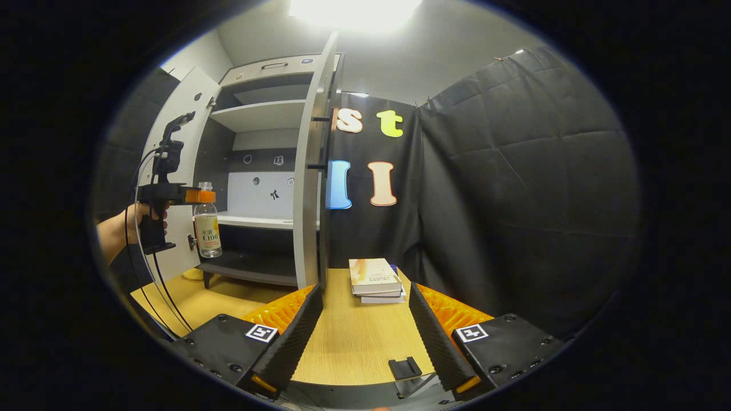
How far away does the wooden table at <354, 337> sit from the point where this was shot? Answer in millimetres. ~425mm
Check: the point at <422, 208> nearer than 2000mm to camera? yes
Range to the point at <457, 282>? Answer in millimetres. ~825mm
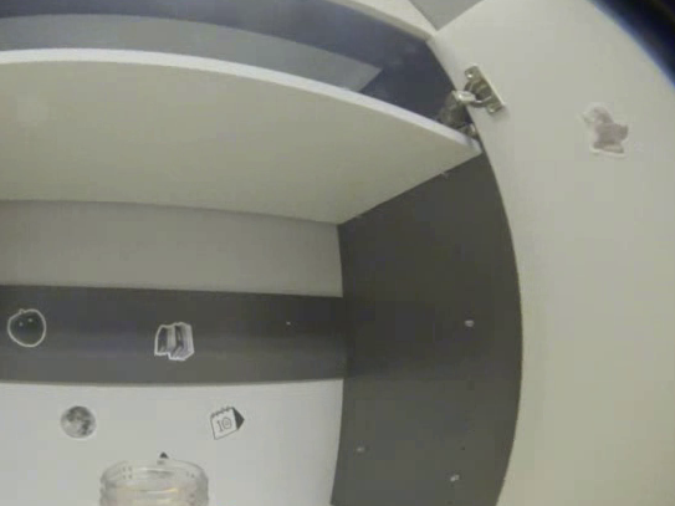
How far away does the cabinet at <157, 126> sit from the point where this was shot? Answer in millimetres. ~274mm
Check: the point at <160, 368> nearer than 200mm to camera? no
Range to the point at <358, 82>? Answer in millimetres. ~471mm
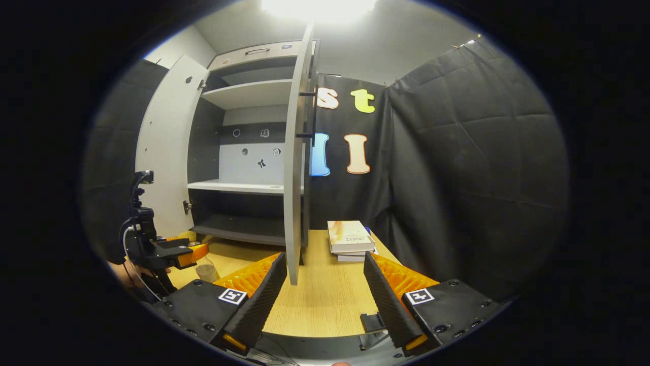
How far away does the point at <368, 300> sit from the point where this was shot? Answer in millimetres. ~392mm
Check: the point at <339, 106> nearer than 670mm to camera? no
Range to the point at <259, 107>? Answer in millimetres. ~738mm
